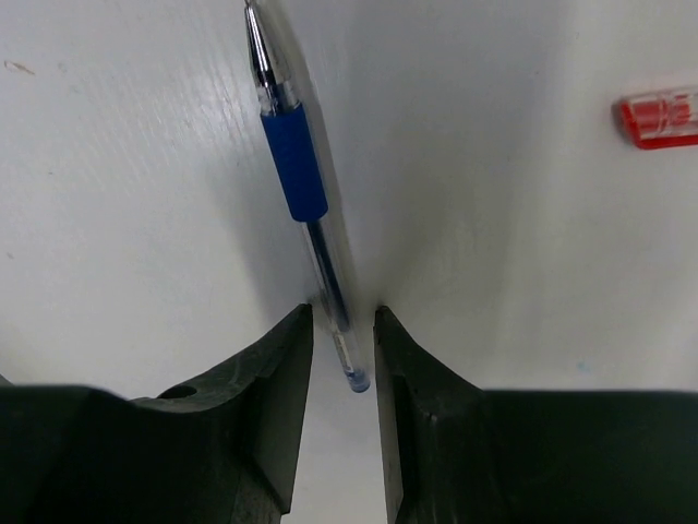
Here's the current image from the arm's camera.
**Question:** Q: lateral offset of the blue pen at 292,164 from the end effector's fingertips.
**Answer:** left 10 mm

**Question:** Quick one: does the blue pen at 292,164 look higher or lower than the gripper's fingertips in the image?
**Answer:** higher

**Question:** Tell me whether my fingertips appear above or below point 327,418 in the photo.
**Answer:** above

